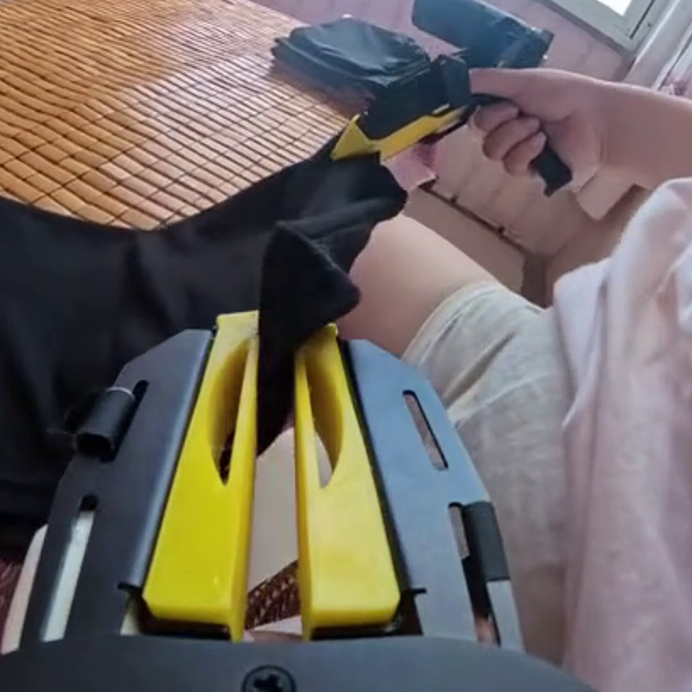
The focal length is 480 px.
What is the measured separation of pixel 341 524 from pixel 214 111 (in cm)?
77.6

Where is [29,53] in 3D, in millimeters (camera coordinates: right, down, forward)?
(-543, -510, 619)

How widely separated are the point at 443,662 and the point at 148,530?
47 mm

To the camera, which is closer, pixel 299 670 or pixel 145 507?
pixel 299 670

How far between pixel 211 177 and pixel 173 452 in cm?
57.8

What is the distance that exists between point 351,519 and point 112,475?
4.1 cm

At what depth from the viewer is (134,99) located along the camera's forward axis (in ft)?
2.107

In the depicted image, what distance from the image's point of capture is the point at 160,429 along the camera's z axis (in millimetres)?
84

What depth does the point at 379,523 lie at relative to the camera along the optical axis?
0.075 metres

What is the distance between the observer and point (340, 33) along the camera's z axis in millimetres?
932

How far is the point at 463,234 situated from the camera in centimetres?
196.3

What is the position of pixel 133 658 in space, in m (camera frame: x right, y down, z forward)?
(-0.025, 0.039, 0.048)

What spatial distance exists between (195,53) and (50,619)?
1041 mm

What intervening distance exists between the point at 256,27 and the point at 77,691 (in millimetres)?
1362

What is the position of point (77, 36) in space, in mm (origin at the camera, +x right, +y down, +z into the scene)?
(-513, -604, 717)

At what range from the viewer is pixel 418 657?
2.08 inches

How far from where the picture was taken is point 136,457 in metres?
0.078

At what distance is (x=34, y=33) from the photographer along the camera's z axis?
0.674 m

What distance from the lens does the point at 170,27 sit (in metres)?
0.883

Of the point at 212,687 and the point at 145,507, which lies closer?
the point at 212,687
